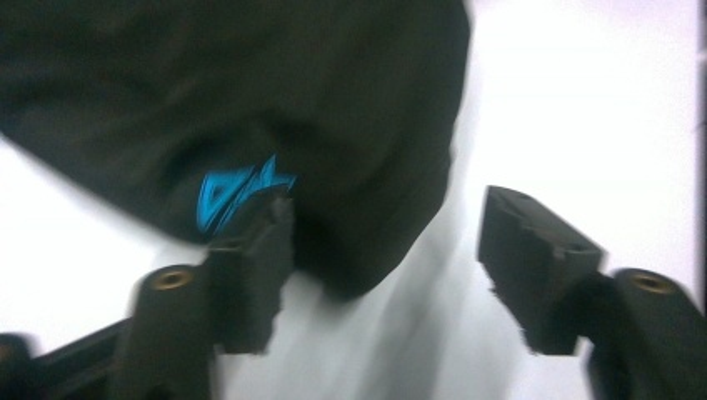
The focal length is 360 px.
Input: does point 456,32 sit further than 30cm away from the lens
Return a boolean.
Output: false
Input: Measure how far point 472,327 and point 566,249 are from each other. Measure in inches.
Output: 2.4in
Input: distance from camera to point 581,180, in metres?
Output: 0.148m
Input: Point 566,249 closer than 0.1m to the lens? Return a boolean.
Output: true
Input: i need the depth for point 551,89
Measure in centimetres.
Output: 17.6cm
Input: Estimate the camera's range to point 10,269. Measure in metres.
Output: 0.125m
